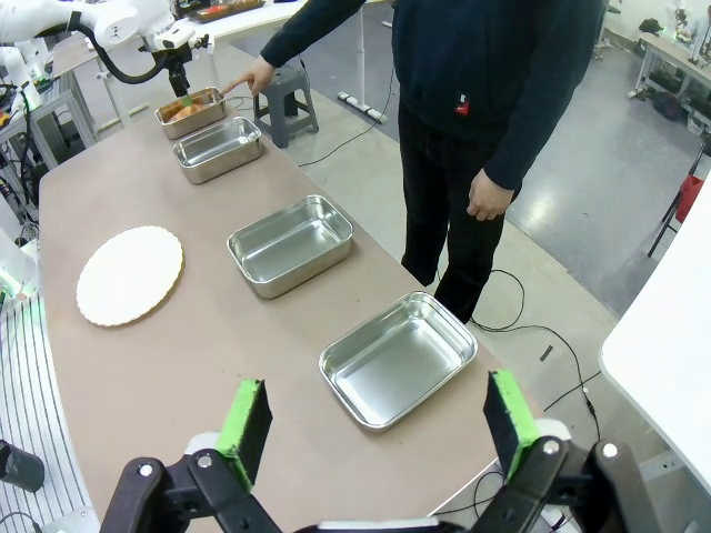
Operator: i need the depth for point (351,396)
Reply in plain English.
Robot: The depth of point (351,396) is 51.3 centimeters.
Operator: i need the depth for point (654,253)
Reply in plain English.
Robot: The depth of point (654,253) is 179.2 centimeters.
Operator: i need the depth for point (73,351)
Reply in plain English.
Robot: The depth of point (73,351) is 55.6 centimeters.
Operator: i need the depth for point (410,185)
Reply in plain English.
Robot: The depth of point (410,185) is 112.6 centimeters.
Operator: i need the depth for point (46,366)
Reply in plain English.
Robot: The depth of point (46,366) is 69.3 centimeters.
